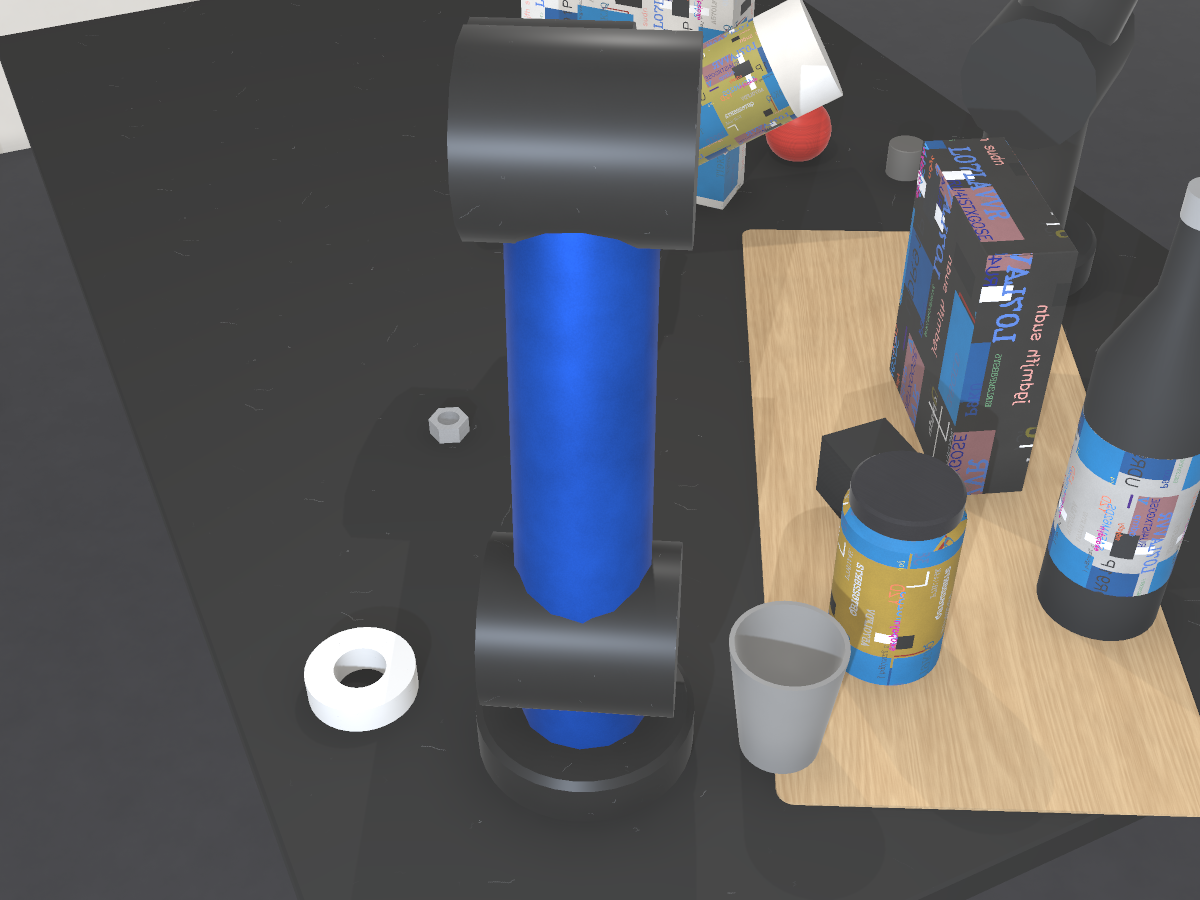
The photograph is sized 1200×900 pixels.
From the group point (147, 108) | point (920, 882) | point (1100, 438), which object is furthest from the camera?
point (147, 108)

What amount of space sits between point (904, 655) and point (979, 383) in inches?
8.01

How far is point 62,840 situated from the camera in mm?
1734

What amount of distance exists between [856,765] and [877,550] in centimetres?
13.0

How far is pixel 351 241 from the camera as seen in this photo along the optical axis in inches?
50.99

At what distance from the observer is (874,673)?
87.6 centimetres

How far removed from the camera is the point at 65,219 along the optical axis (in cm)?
132.9

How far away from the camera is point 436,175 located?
1.386m

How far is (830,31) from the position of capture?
1.631 m

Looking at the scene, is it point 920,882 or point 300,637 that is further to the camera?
point 300,637

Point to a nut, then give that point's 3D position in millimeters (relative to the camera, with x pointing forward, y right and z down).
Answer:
(449, 425), at (1070, -111, -18)

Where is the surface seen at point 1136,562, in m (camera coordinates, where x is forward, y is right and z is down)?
(0.871, 0.323, 0.068)

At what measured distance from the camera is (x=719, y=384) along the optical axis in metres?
1.128

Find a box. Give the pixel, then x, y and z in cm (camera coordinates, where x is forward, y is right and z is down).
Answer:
(979, 310), at (92.0, 24.1, -8.9)

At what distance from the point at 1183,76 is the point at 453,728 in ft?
9.770

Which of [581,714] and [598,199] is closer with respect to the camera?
[598,199]

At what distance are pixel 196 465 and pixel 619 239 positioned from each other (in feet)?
1.722

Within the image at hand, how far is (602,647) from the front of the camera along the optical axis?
0.753 metres

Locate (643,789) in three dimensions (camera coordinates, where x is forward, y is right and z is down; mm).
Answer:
(808, 24, 189)
